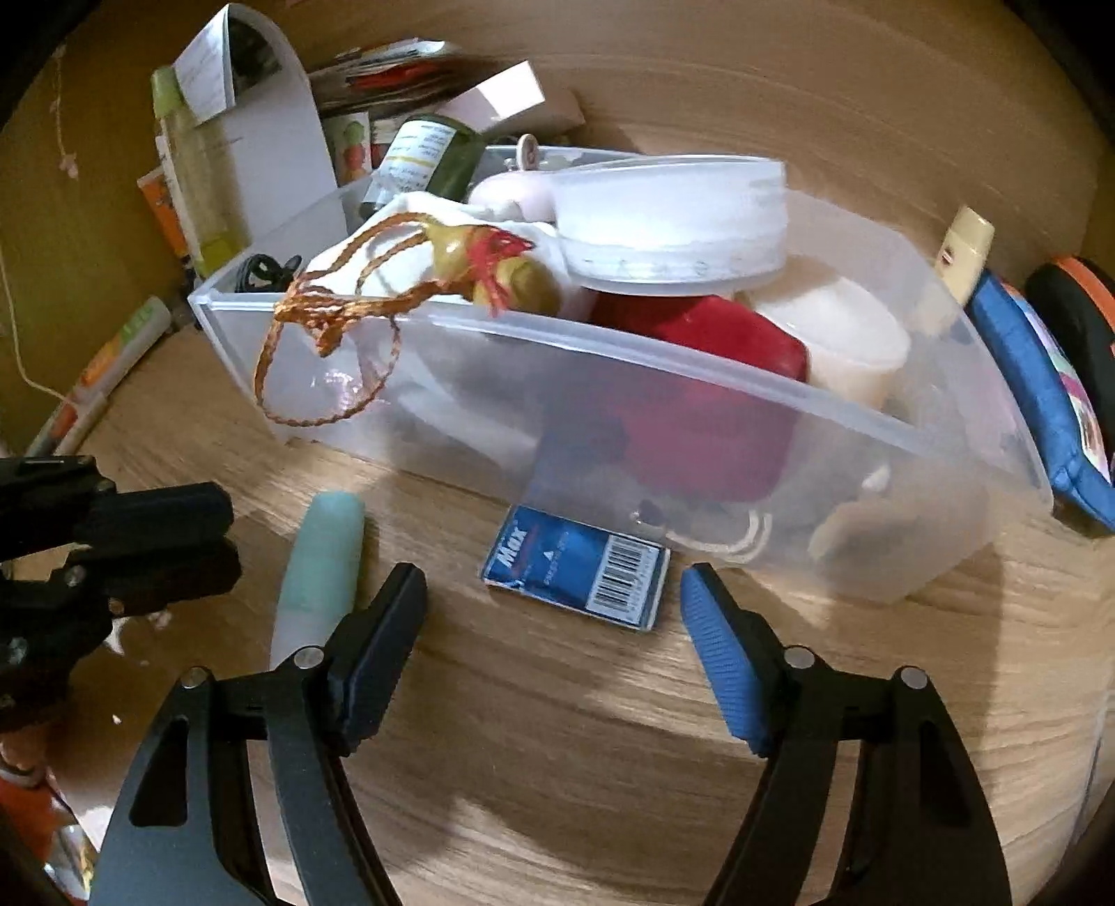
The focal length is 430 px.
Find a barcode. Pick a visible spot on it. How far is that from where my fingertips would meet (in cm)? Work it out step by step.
Where the fingertips would meet: at (553, 582), depth ≈ 12.9 cm
Barcode: at (621, 586), depth ≈ 11.6 cm
Forward = object depth − fingertip depth = 11.6 − 12.9 = -1.3 cm
Right of the fingertips ≈ 1.9 cm
Down from the fingertips ≈ -0.2 cm
Straight-line distance = √(forward² + right² + down²) = √((-1.3)² + 1.9² + (-0.2)²) = 2.3 cm
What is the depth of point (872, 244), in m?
0.145
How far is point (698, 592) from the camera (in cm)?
10.1
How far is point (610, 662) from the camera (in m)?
0.109
